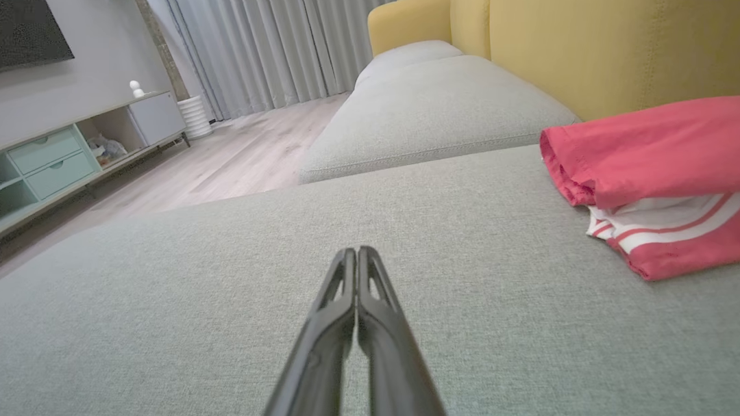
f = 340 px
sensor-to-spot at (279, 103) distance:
12.2 feet
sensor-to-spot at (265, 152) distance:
7.1 feet
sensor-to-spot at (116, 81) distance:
8.6 feet
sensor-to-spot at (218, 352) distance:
0.7 feet
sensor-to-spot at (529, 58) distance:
3.1 feet
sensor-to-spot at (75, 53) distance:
7.5 feet
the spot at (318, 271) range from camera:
0.9 feet
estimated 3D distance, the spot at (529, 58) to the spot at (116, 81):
9.9 feet
